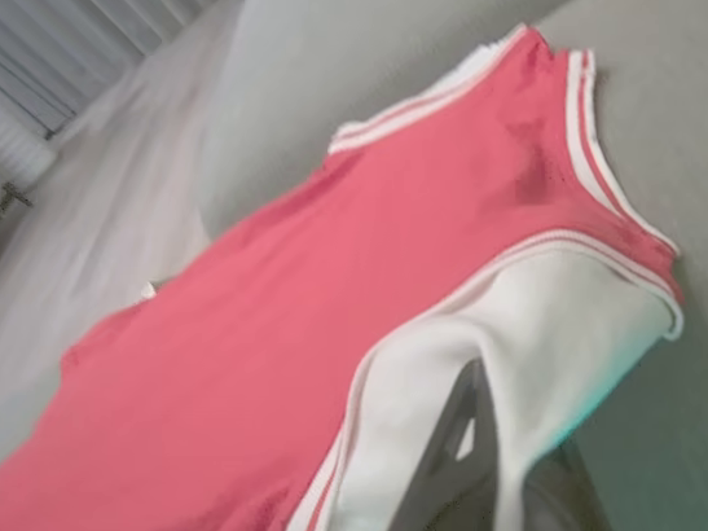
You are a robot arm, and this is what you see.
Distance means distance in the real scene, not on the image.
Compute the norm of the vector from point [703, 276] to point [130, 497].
25.0 cm
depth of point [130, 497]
28.7 cm
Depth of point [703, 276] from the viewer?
21.2 cm
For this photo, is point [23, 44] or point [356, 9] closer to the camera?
Point [356, 9]
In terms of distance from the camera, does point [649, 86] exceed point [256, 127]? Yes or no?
No
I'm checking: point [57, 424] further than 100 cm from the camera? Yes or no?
No
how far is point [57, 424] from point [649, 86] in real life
38.5 cm
